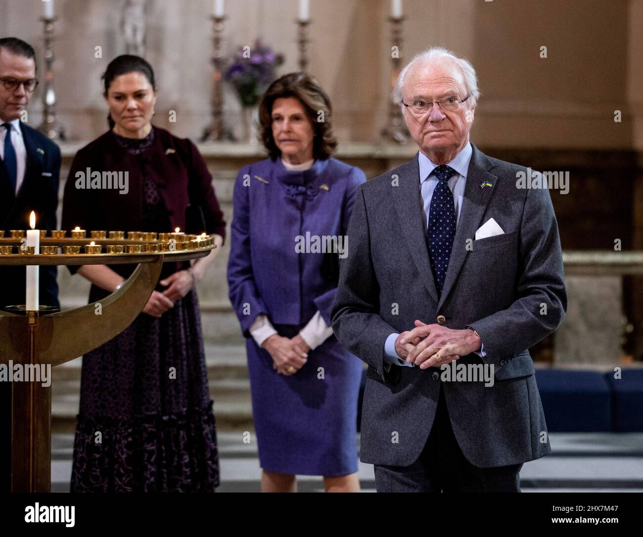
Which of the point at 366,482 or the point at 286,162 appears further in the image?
the point at 366,482

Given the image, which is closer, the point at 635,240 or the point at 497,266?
the point at 497,266

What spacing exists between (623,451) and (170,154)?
155 inches

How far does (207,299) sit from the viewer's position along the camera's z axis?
1349 centimetres

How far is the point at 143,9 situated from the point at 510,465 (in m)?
10.2

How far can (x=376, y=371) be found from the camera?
199 inches

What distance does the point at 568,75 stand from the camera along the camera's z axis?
14.7m

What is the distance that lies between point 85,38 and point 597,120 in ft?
13.7

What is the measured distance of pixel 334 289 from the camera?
23.5 ft

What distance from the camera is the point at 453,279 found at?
4844 mm

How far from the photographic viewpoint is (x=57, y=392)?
475 inches

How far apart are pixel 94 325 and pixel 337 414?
206cm

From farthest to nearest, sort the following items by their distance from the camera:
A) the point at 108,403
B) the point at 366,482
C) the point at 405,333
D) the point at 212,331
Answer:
the point at 212,331
the point at 366,482
the point at 108,403
the point at 405,333

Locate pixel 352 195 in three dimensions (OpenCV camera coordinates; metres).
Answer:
(0.12, -0.28, 7.25)

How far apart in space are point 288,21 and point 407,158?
230 cm

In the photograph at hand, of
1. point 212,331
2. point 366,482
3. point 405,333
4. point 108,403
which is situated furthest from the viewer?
point 212,331

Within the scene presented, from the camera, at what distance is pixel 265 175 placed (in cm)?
738

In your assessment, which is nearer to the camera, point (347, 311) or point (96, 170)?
point (347, 311)

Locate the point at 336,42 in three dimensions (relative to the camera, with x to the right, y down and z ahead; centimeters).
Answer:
(13, -189, 1542)

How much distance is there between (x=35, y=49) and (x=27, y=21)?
23cm

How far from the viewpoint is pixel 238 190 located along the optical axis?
7.42 m

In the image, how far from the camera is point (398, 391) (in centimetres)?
498
